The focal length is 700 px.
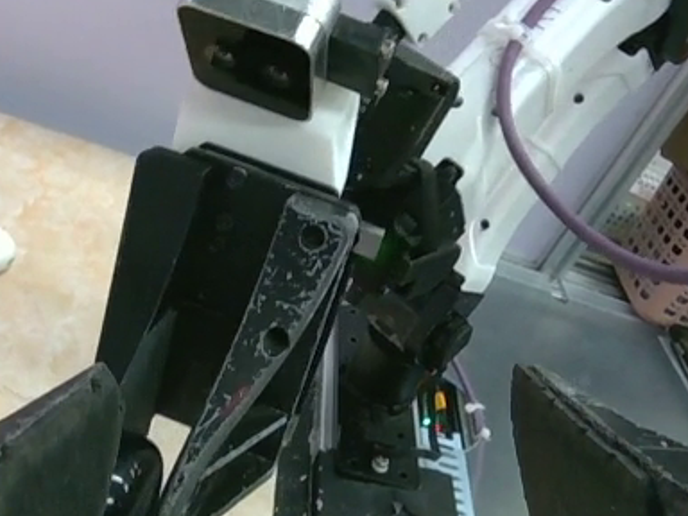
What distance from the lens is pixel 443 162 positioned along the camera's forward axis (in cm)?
36.5

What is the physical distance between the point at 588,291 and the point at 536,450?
0.82 metres

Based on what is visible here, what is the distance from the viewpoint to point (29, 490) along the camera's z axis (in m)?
0.10

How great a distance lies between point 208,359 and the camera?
0.783 feet

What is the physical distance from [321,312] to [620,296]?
802mm

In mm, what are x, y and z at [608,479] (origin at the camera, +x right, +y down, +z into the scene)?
(37, 31, 99)

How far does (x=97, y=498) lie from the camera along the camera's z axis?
0.13 m

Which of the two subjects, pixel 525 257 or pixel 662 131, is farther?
pixel 525 257

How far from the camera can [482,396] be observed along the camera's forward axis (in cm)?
65.9

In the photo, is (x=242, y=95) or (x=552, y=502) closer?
(x=552, y=502)

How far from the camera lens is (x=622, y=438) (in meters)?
0.10

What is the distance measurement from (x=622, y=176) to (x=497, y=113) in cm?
51.2

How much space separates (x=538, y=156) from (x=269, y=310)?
0.30m

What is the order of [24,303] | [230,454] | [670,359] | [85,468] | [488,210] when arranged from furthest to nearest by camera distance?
[670,359] > [24,303] > [488,210] > [230,454] > [85,468]

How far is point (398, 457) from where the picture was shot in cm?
54.6

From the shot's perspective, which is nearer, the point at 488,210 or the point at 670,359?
the point at 488,210

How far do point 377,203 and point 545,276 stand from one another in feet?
1.98

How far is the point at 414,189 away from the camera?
341 mm

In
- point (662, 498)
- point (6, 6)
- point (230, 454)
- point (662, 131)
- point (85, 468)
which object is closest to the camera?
point (662, 498)

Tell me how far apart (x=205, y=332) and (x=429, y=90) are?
12.8cm

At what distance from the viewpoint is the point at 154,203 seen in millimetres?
210

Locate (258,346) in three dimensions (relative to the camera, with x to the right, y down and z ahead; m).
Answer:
(-0.025, 0.026, 0.203)

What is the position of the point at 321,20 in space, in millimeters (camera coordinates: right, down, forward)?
(-6, -64, 191)
